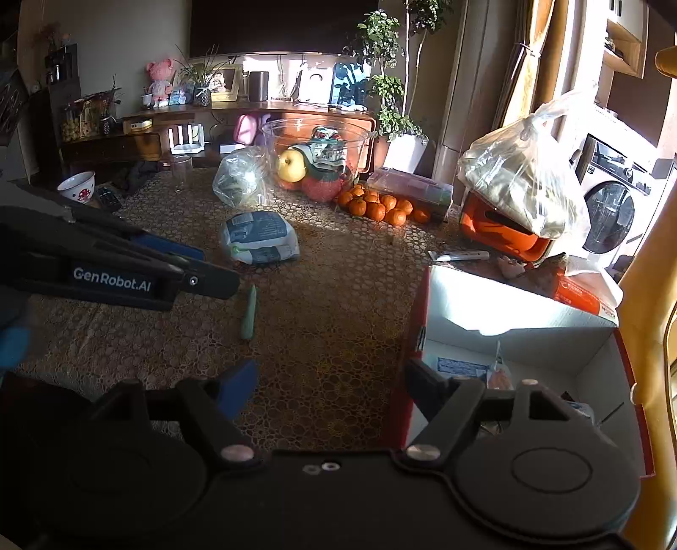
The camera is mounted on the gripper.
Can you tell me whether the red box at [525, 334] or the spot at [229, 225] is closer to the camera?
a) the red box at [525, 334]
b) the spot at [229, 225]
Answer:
a
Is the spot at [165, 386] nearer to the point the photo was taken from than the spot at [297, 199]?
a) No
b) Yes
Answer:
b
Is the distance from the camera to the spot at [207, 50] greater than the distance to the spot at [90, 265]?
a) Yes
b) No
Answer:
a
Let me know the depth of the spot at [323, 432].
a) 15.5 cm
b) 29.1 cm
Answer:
b
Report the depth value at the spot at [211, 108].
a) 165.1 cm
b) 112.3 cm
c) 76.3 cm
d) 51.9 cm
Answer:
a
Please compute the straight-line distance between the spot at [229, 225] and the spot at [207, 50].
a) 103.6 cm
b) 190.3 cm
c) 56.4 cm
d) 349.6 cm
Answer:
b
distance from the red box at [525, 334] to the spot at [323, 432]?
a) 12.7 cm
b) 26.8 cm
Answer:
b
